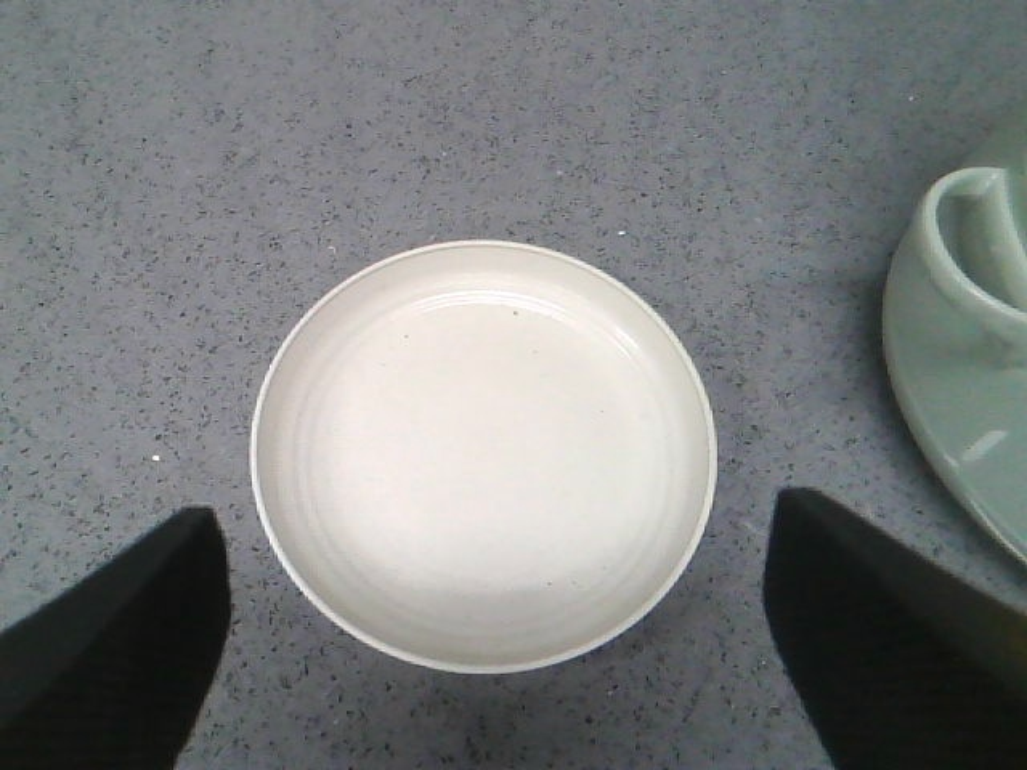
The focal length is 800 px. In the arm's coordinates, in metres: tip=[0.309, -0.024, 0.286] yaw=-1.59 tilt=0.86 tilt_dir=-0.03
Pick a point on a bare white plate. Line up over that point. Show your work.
Bare white plate: at (483, 448)
Spot straight below the gripper: (472, 677)
Offset right in the picture ≈ 0.004 m
Offset up in the picture ≈ 0.095 m
Picture right, in the arm's axes = (cos(yaw), sin(yaw)) = (cos(-1.59), sin(-1.59)) = (-0.019, -1.000)
Picture up, in the arm's axes = (-sin(yaw), cos(yaw)) = (1.000, -0.019)
Move = offset right * picture right + offset up * picture up = 0.004 * (-0.019, -1.000) + 0.095 * (1.000, -0.019) = (0.095, -0.006) m
New position = tip + move = (0.309, -0.024) + (0.095, -0.006) = (0.404, -0.030) m
Distance to move = sqrt(0.095^2 + (-0.006)^2) = 0.095 m
Already lined up (within 0.02 m)? 0.095 >= 0.02, so no
